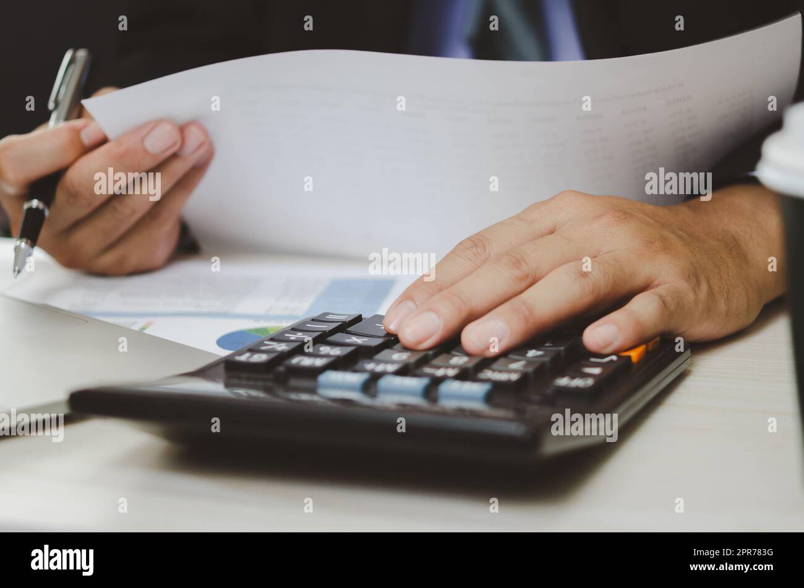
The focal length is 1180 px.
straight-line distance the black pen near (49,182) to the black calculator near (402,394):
11.1 in
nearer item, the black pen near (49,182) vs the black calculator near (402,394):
the black calculator
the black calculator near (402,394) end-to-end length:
6.6 in
